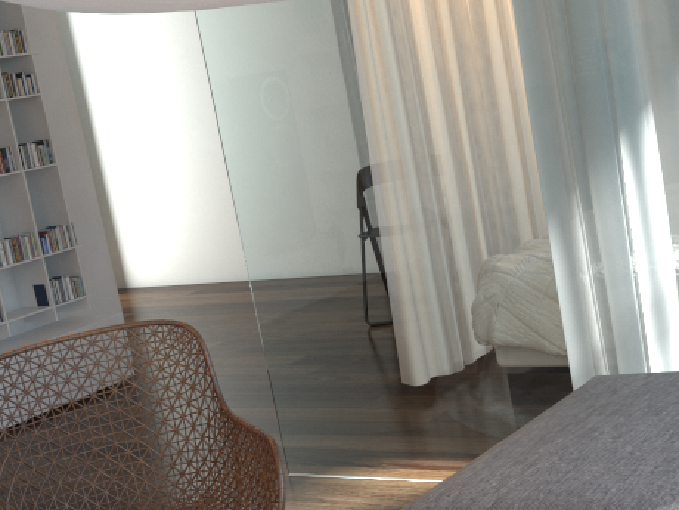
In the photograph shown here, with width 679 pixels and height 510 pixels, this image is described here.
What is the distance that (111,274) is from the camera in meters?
6.78

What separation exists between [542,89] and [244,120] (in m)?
1.08

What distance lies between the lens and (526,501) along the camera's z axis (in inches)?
98.1

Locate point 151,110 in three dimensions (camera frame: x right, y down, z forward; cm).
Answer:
(-126, -98, 905)

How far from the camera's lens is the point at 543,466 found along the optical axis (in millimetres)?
2638

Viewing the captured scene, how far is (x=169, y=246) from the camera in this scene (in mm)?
9246

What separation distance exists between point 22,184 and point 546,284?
3.24m

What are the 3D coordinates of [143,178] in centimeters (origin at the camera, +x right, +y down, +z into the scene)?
(-134, -53, 924)

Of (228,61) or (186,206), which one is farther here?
(186,206)

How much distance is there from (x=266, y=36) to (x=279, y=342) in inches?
38.7

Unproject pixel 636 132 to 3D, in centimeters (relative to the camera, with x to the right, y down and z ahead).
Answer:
(78, -32, 336)

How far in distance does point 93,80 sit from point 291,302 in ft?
18.0

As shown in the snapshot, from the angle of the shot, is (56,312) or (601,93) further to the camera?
(56,312)

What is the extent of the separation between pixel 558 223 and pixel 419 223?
1.52 ft

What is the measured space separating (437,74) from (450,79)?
0.04 meters

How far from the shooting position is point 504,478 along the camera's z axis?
2631mm

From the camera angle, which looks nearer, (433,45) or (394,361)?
(433,45)

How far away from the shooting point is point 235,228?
29.0 ft

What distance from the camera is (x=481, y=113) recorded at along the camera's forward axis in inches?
143

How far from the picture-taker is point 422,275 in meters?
3.88

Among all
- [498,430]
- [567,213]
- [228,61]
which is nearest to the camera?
[567,213]

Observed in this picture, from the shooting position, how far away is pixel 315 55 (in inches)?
155

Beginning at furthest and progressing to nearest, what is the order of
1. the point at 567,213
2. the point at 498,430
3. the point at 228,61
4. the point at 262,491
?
the point at 228,61
the point at 498,430
the point at 567,213
the point at 262,491
